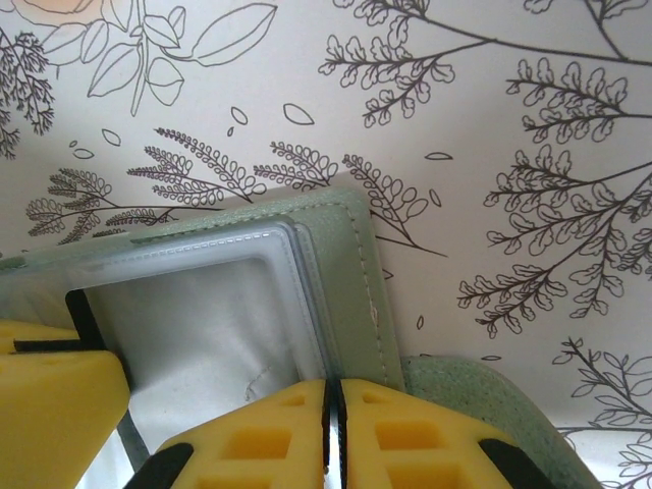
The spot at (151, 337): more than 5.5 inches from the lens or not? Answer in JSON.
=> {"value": false}
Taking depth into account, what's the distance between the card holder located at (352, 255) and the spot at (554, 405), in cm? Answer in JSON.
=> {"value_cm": 5.4}
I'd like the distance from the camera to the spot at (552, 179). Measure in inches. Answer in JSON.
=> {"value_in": 2.8}
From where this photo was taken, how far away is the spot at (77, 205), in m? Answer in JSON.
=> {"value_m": 0.103}
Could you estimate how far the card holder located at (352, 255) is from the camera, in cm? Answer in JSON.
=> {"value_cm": 8.2}
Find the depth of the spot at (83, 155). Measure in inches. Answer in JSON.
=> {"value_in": 3.9}
